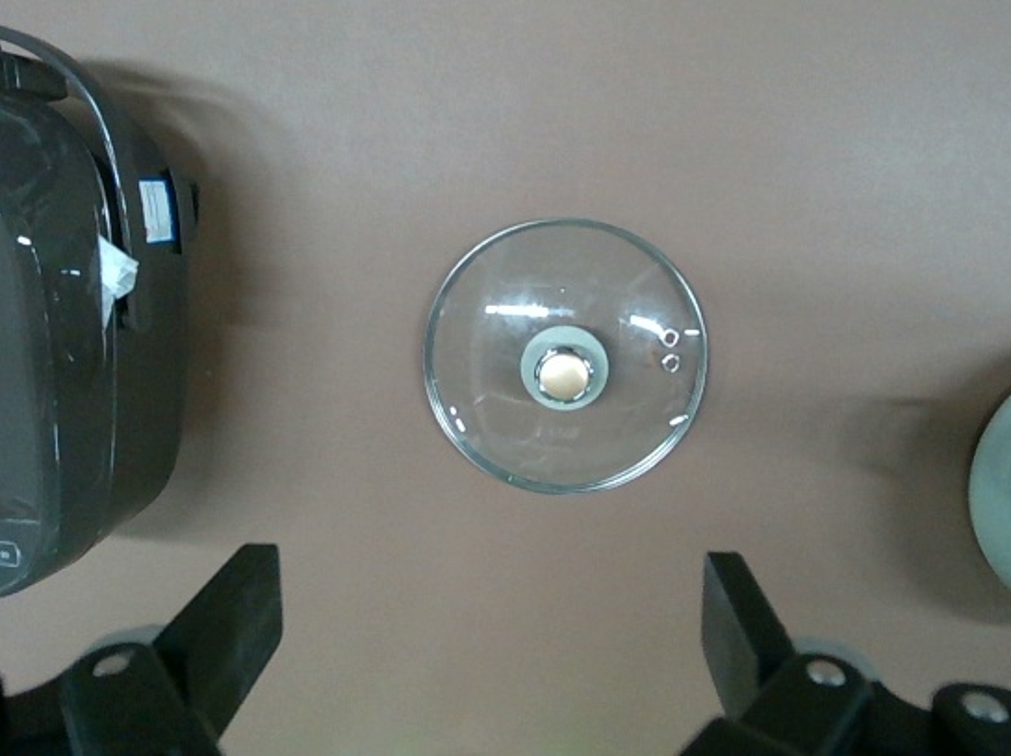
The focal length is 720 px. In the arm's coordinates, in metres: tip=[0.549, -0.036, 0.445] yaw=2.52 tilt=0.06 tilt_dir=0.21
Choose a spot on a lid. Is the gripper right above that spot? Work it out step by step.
Lid: pixel (564, 352)
Going straight down, the gripper lands at: (549, 320)
Gap right in the image ≈ 0.013 m
Gap up in the image ≈ -0.019 m
Image right, in the arm's axes = (cos(yaw), sin(yaw)) = (cos(2.52), sin(2.52)) = (-0.813, 0.582)
Image up, in the arm's axes = (-sin(yaw), cos(yaw)) = (-0.582, -0.813)
Move = gap right · image right + gap up · image up = 0.013 · (-0.813, 0.582) + (-0.019) · (-0.582, -0.813) = (0.000, 0.023) m
Target = tip + move = (0.549, -0.036) + (0.000, 0.023) = (0.549, -0.013) m
Distance to move = √(0.000² + 0.023²) = 0.023 m
Lined up (within 0.02 m)? 0.023 ≥ 0.02, so no
